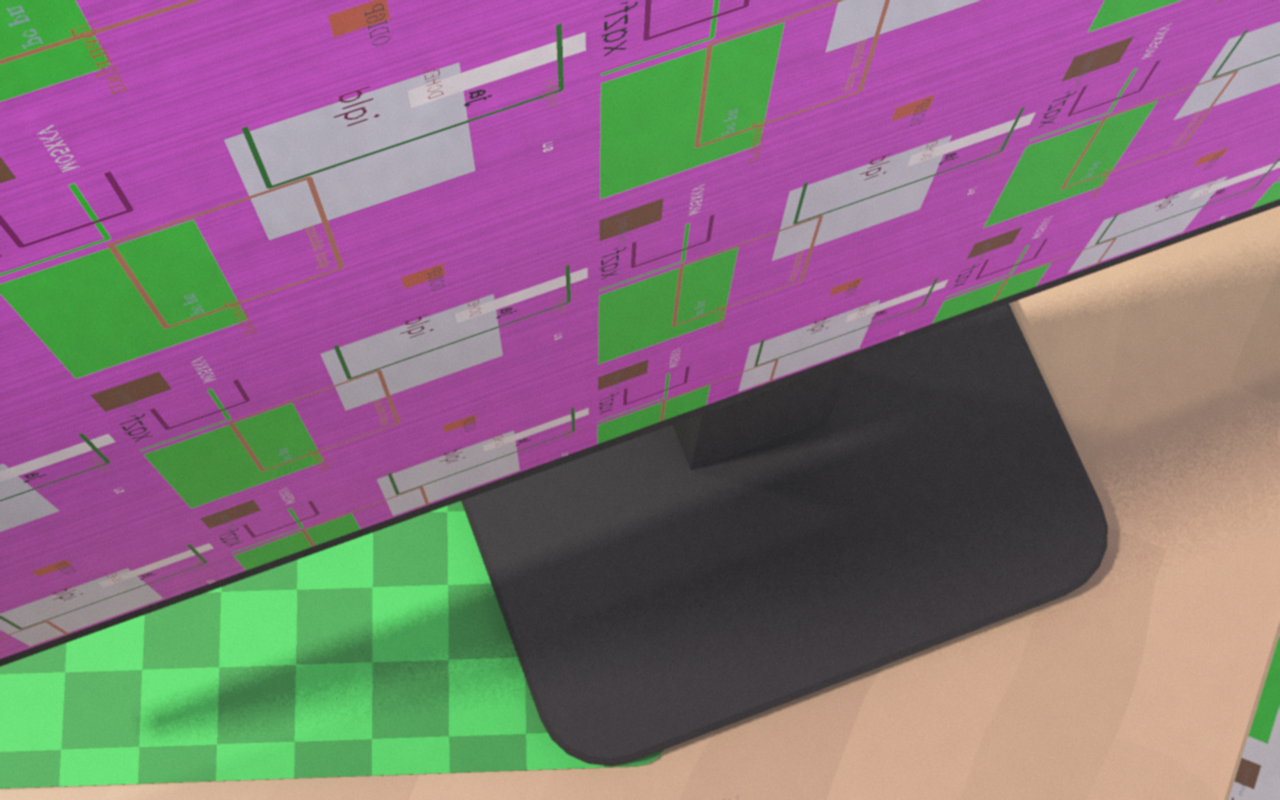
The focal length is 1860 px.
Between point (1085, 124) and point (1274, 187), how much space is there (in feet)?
0.50

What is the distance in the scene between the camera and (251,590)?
0.68 meters

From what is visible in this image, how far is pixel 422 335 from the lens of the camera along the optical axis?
41.5cm

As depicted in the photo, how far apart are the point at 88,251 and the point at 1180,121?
0.932 feet

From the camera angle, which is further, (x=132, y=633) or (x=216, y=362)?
(x=132, y=633)

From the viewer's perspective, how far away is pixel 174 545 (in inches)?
19.49

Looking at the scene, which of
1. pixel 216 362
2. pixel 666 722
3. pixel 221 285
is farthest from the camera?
pixel 666 722

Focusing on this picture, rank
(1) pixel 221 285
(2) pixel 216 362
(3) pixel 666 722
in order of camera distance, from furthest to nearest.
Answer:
1. (3) pixel 666 722
2. (2) pixel 216 362
3. (1) pixel 221 285

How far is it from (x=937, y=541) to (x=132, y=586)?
29.7cm

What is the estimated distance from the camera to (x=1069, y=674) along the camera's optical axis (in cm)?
67.7

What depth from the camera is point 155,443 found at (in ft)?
1.37

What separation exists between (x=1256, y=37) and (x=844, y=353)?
0.17 meters

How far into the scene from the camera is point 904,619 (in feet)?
2.20

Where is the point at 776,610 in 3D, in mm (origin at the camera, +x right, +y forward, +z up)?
(49, 669, -76)

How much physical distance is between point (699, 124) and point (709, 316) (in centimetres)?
12.3

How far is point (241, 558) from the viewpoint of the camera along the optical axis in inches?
20.92

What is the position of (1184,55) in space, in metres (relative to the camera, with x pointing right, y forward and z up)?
(0.125, 0.429, 0.079)

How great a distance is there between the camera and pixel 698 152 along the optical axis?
0.38 m

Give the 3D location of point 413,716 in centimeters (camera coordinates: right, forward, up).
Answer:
(-8.1, 66.5, -11.3)

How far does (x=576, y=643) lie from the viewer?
2.178 feet

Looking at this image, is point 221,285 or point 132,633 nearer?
point 221,285

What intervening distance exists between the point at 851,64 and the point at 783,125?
0.02m
